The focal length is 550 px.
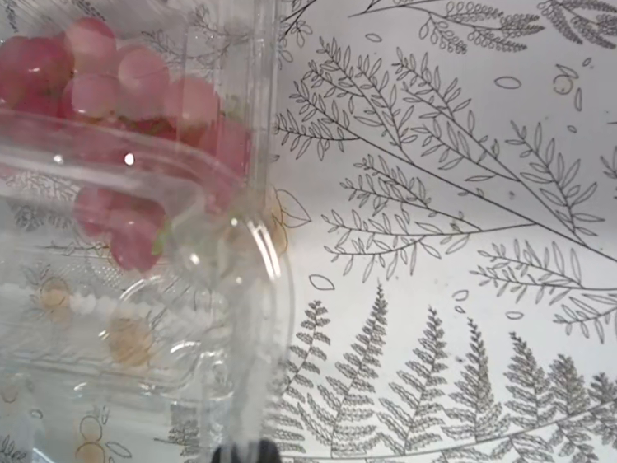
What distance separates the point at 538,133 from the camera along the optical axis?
0.635ft

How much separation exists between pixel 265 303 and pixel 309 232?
29 millimetres

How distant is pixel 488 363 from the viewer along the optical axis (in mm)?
197

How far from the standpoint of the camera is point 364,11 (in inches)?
7.90

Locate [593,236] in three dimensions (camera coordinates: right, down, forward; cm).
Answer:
(8.9, 0.0, 19.2)

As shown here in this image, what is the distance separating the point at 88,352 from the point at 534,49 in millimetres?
195

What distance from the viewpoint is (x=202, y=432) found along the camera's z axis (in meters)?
0.211

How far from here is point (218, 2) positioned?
208 mm

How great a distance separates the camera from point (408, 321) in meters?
0.200

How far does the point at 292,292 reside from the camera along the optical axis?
0.674 ft

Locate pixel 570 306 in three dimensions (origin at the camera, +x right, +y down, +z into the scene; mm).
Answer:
(81, 21, 193)

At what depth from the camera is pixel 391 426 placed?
0.201 meters

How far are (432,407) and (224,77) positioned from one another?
131 millimetres

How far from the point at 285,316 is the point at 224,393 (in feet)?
0.116

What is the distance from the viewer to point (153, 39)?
0.212 meters

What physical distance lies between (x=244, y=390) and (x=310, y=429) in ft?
0.085

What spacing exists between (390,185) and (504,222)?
0.124 ft

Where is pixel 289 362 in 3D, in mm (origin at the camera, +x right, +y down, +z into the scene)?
(-8, 42, 206)
